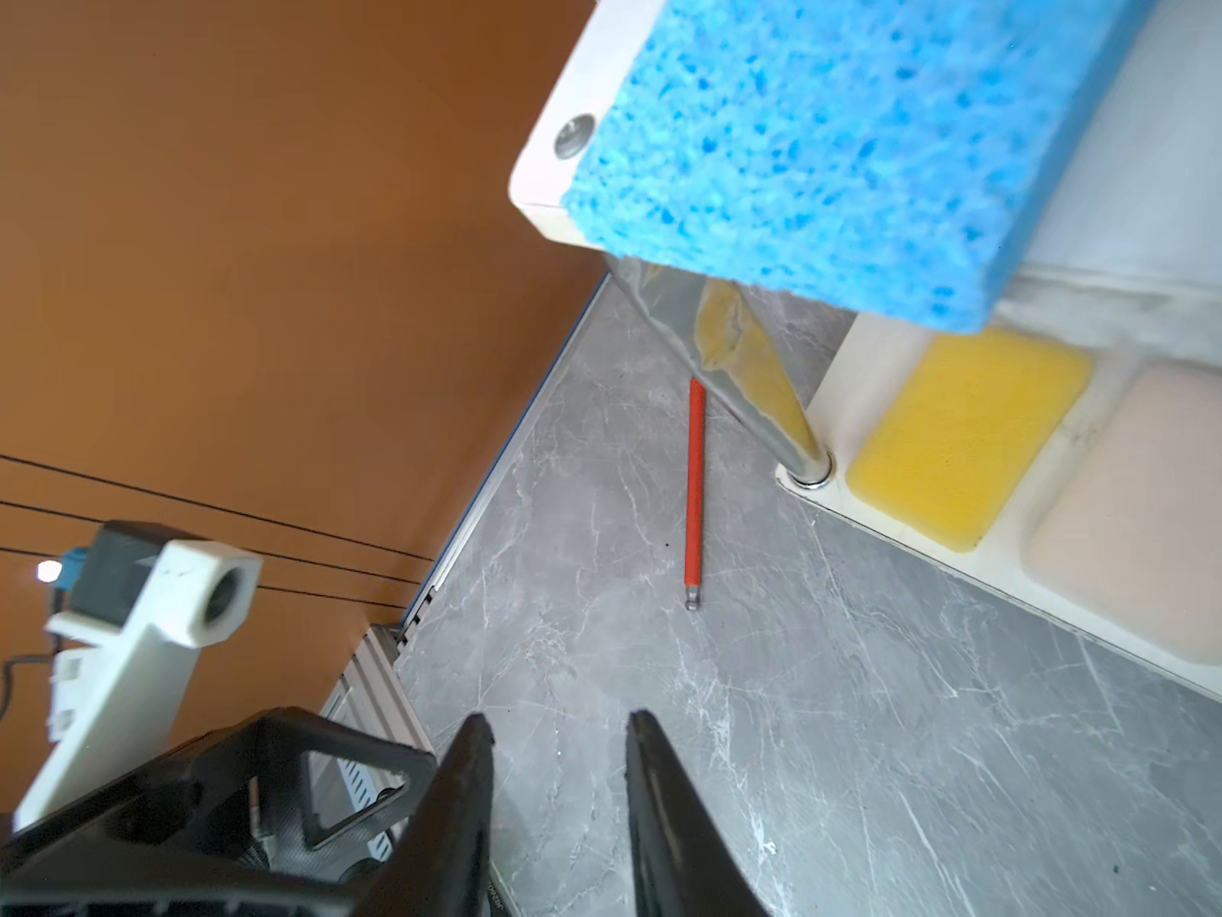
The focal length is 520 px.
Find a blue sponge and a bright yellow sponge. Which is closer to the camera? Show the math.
Blue sponge: at (831, 150), depth ≈ 7.3 cm
Bright yellow sponge: at (994, 387), depth ≈ 27.6 cm
Comparison: 7.3 < 27.6
Answer: blue sponge
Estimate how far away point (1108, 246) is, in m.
0.060
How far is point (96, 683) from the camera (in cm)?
16.8
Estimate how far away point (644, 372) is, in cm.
53.6
